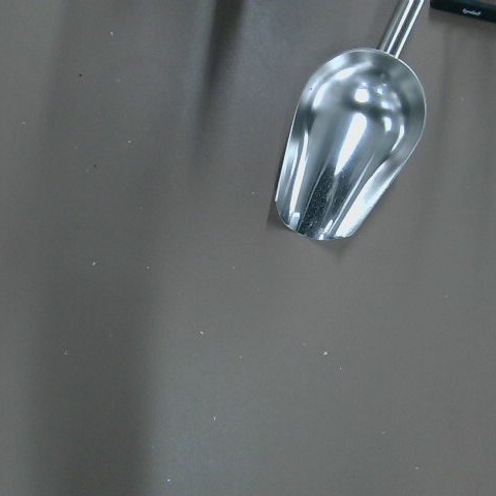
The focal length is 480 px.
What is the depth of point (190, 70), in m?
0.399
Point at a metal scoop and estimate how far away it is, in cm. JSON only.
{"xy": [350, 155], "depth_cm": 37.9}
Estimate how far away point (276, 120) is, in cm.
40.1
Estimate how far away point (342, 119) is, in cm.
37.8
